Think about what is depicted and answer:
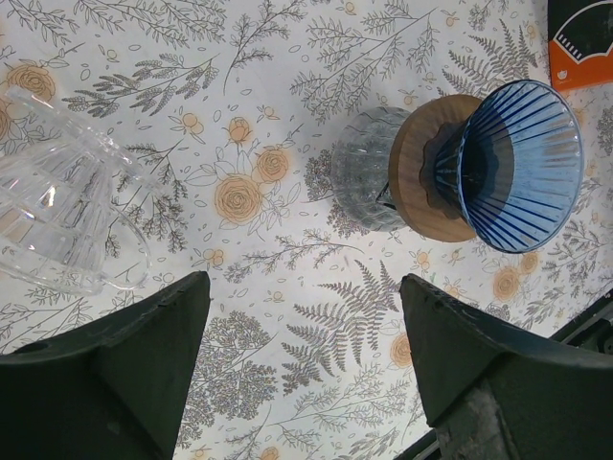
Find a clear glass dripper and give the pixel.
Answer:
[57, 220]

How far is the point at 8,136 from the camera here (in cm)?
25.1

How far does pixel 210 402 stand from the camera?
329 mm

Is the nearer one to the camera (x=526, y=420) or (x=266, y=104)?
(x=526, y=420)

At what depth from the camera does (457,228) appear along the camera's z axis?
256 mm

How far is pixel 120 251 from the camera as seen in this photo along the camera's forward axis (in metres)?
0.285

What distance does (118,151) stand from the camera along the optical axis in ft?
0.903

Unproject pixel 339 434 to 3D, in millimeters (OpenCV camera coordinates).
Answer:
(33, 207, 383)

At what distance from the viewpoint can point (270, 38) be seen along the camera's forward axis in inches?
11.87

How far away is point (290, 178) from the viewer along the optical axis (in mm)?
325

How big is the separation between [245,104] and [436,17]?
0.206 metres

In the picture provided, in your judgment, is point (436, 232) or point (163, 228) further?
point (163, 228)

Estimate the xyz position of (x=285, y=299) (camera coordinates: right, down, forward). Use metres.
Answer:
(-0.020, 0.060, 0.340)

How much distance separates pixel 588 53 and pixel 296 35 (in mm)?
299

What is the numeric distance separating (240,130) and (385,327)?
238 mm

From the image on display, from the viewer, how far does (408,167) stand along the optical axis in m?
0.238

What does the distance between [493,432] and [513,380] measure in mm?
15

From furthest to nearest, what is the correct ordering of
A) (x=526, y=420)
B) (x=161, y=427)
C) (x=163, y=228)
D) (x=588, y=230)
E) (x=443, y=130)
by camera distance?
1. (x=588, y=230)
2. (x=163, y=228)
3. (x=443, y=130)
4. (x=161, y=427)
5. (x=526, y=420)
